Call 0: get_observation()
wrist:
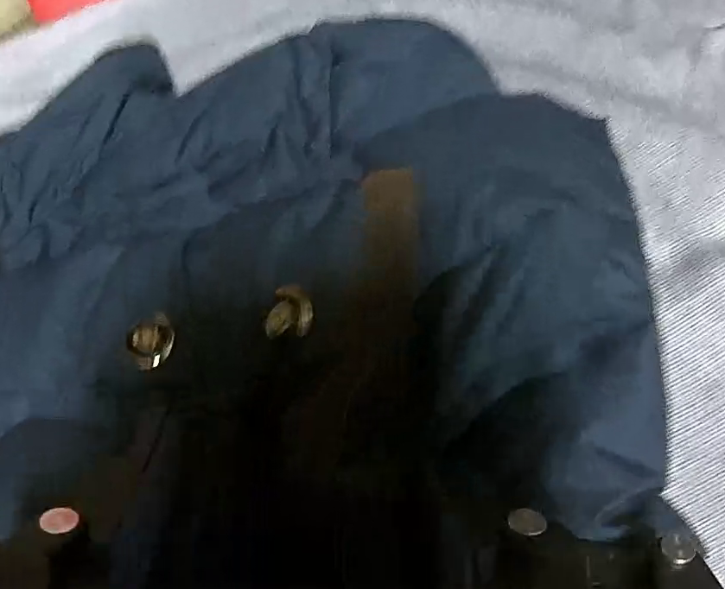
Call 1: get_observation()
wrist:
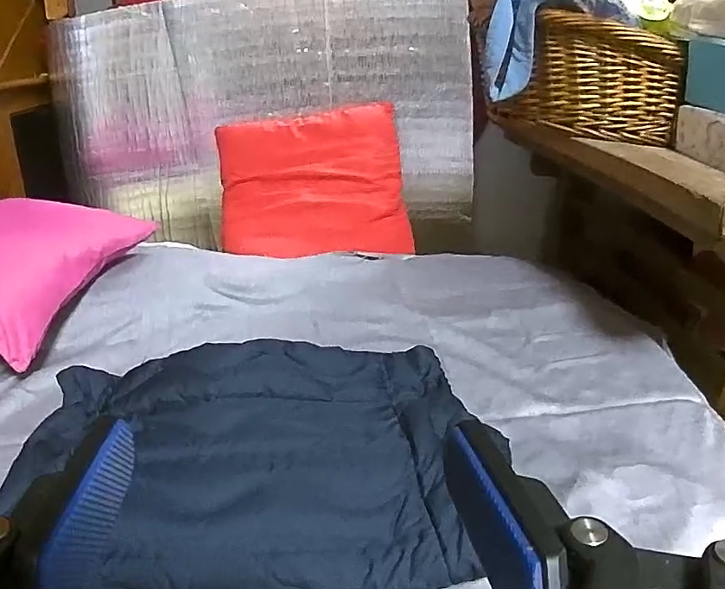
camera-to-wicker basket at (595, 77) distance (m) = 0.768
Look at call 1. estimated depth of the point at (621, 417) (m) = 0.567
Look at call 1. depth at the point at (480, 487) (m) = 0.094
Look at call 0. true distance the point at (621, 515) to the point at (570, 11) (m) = 0.226
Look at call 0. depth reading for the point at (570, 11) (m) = 0.221
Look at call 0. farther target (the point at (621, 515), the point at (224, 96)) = point at (224, 96)
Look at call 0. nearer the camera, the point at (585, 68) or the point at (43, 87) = point at (585, 68)
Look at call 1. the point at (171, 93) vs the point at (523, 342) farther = point at (171, 93)
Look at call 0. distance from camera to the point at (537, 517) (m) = 0.080
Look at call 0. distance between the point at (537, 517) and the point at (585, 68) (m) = 0.189
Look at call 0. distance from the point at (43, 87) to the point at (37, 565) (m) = 0.461
